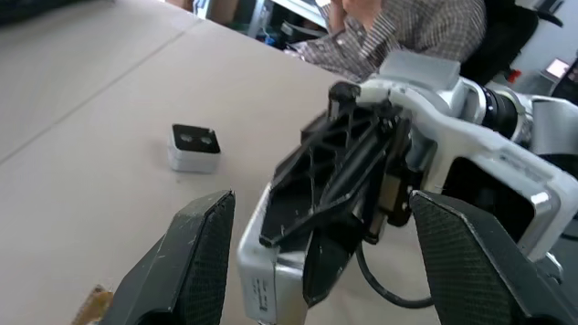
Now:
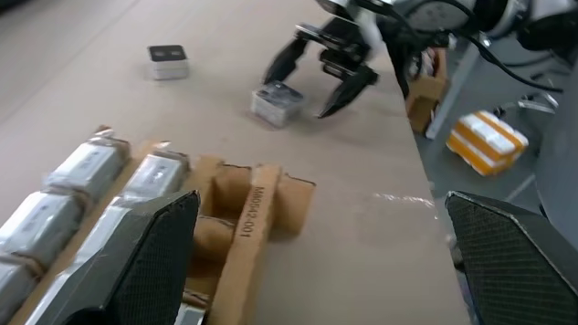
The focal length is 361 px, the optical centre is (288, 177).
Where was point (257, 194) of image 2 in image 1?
out of view
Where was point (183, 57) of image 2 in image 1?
[216, 150]
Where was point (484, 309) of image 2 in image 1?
on the gripper
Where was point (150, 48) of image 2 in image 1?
[174, 127]
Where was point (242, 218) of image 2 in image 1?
out of view
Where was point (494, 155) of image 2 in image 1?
hidden
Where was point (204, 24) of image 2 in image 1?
[232, 98]
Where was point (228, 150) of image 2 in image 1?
hidden
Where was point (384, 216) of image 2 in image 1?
out of view
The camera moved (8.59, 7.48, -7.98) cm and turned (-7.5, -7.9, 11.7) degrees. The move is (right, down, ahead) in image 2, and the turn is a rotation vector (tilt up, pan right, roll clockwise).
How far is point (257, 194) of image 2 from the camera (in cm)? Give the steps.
In image 1: out of view, so can't triangulate
Depth ~ 23.4 cm
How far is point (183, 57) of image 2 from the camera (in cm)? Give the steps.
In image 1: (216, 150)
Lens distortion: small
Without the rotation = (216, 150) rotated by (7.5, 7.9, -11.7) degrees = (257, 113)
Shift in x = 257 - 183 = 74 px
Pixels from centre = 257 - 288 = -31 px
Depth = (focal length * move right - pixels from centre * move ahead) / shift = (361 * 8.59 - (-31) * (-7.98)) / 74 = (3100.99 - 247.38) / 74 = 2853.61 / 74 = 38.6 cm
